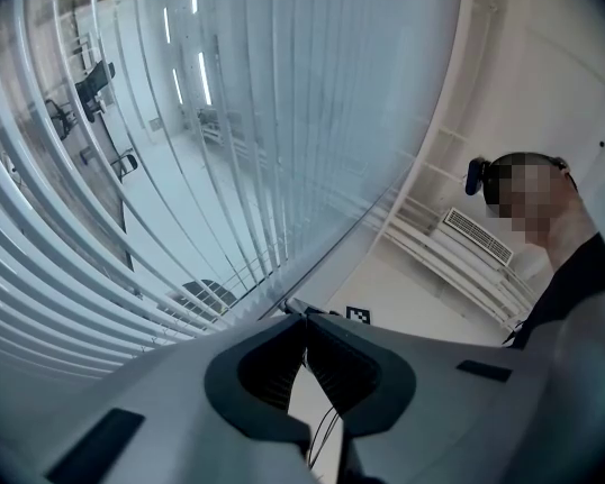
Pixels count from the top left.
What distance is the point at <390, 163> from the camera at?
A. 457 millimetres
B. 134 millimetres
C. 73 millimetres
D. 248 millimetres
A

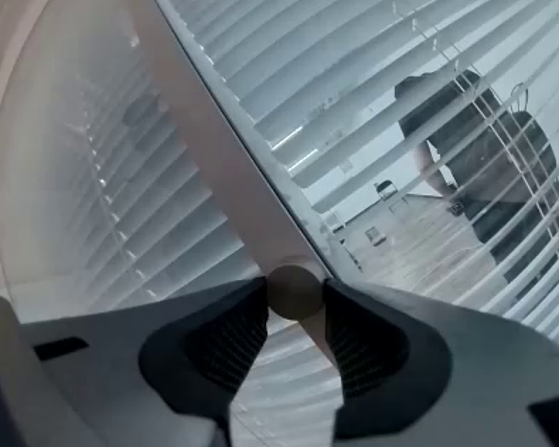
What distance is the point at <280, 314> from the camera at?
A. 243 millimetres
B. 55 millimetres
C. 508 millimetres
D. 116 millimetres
D

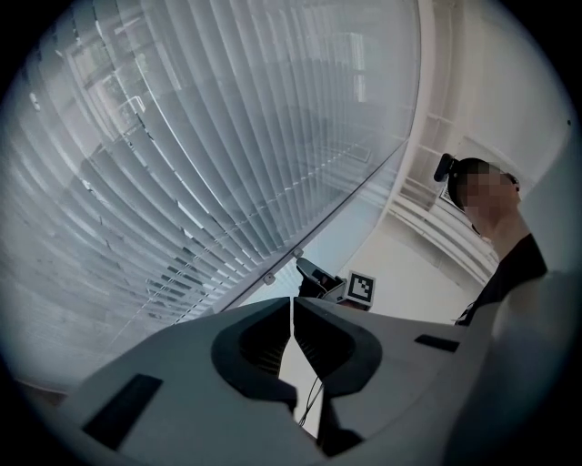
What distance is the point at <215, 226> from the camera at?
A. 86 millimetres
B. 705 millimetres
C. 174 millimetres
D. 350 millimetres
C

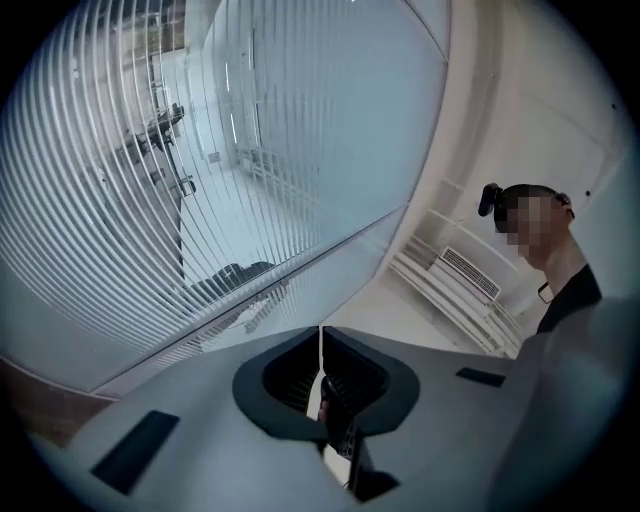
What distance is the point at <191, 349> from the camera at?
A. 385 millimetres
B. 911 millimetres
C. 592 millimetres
A

